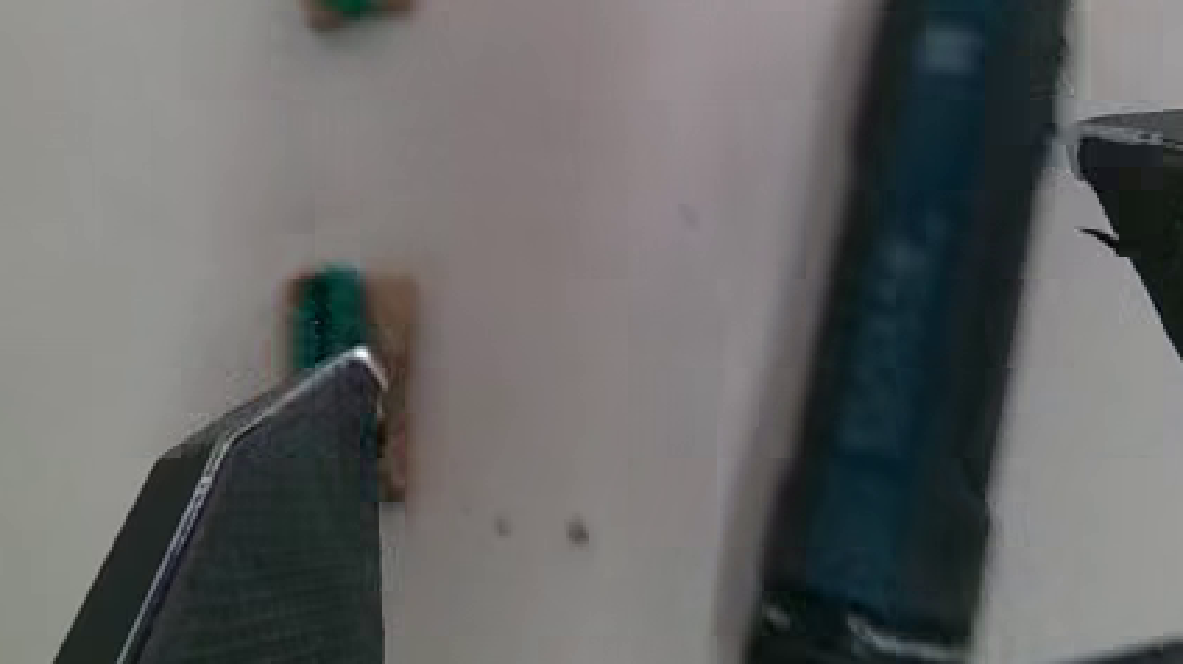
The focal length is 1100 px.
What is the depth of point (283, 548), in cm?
8.3
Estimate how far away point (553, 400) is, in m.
0.205
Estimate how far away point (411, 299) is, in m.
0.204
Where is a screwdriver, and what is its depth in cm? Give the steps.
Position in the image: (919, 297)
Endpoints: (826, 296), (1016, 327)
Size in the image = √((1016 - 826)² + (327 - 296)²) = 193 px
True size ≈ 3.4 cm
Depth = focal length · true size / size in the image = 1100 · 3.4 / 193 = 19.4 cm
